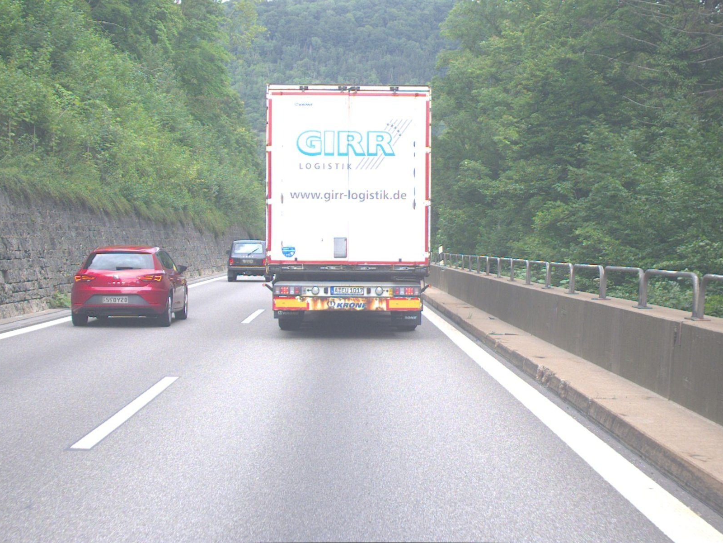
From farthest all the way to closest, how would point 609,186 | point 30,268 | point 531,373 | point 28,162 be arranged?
point 609,186
point 28,162
point 30,268
point 531,373

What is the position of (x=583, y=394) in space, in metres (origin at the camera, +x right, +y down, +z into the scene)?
(2.09, 1.15, 14.57)

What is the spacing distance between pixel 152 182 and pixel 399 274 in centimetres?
2885

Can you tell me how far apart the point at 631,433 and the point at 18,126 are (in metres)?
25.0

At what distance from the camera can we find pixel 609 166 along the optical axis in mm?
46454

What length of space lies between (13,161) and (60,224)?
2306 mm

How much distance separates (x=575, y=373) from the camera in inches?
639

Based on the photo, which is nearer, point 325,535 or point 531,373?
point 325,535

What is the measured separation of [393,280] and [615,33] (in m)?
31.5

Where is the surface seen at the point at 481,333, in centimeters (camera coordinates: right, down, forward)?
(197, 102, 2553)

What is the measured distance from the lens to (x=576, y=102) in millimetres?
53100

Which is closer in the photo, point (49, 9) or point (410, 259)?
point (410, 259)

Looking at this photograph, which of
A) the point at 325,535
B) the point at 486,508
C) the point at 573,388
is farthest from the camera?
the point at 573,388

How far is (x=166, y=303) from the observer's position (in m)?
26.2

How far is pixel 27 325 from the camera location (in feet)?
86.7

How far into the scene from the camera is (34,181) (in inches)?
1313

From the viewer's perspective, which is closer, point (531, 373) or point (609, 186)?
point (531, 373)

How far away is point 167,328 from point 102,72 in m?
31.6

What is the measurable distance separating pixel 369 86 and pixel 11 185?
11052 mm

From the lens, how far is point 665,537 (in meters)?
7.96

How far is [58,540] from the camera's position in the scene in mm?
7826

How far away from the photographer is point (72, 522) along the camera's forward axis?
8353 mm

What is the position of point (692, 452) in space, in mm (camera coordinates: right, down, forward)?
(2176, 1178, 10161)
